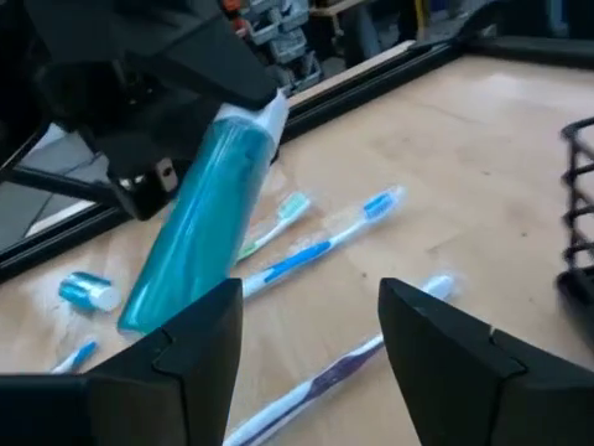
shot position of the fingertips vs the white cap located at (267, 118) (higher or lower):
lower
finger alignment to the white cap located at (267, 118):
left: 0.012 meters and up: 0.043 meters
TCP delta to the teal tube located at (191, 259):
left: 0.031 meters, up: 0.012 meters and back: 0.004 meters
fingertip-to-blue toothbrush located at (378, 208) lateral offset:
right: 0.074 meters
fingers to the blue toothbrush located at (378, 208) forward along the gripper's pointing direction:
0.208 meters
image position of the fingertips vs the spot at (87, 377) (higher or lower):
higher
